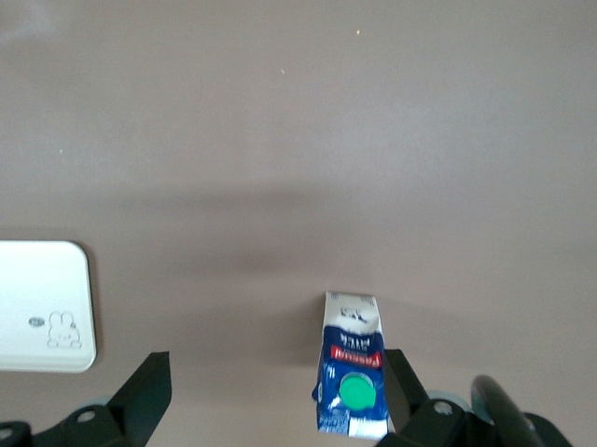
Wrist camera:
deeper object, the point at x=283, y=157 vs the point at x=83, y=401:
the point at x=83, y=401
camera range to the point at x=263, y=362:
0.576 m
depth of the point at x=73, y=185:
0.555 m
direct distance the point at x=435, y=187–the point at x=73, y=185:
0.546 m
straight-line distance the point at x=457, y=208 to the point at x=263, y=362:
0.380 m
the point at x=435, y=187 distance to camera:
0.513 m
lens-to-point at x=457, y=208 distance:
0.515 m
